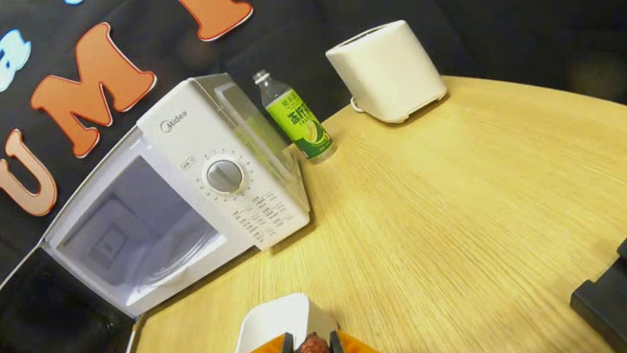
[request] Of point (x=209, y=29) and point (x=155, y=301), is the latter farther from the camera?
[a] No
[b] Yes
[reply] [a]
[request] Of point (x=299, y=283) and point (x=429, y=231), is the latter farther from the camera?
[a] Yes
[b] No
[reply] [b]
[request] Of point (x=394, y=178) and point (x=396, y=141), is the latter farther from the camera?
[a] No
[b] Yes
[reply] [b]
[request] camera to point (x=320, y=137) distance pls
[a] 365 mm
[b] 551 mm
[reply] [b]
